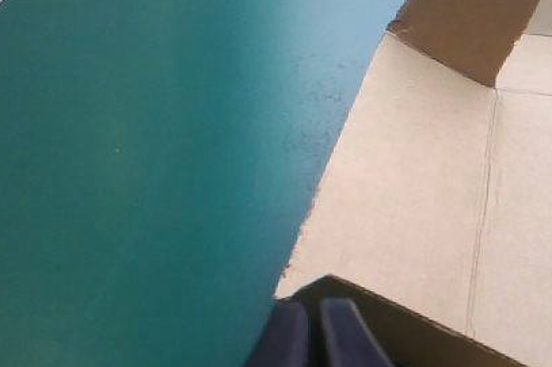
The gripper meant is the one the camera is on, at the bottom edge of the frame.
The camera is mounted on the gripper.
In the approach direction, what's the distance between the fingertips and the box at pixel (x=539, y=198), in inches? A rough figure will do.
12
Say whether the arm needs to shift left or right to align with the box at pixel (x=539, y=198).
right
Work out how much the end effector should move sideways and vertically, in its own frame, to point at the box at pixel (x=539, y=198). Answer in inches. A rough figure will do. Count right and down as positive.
6, 4
